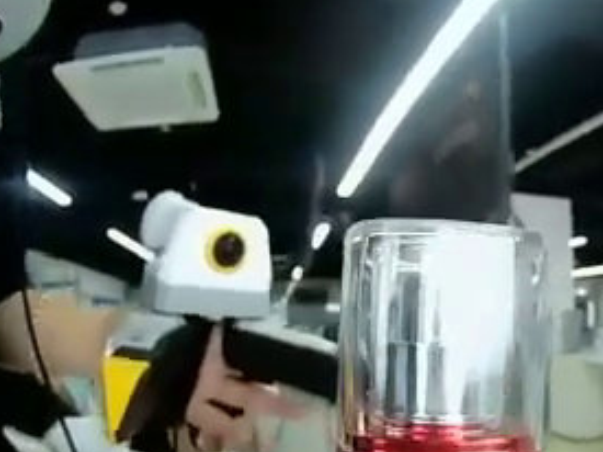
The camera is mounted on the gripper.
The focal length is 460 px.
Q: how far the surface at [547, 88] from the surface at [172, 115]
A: 2.74 m
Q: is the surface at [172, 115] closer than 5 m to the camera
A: yes
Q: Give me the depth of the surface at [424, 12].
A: 2.53 m
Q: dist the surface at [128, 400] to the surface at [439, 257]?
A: 0.15 m
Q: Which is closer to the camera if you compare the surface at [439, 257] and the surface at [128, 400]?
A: the surface at [439, 257]
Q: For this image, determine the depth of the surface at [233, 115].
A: 3.83 m
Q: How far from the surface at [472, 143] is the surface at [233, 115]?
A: 3.35 m
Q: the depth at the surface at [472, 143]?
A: 0.70 m
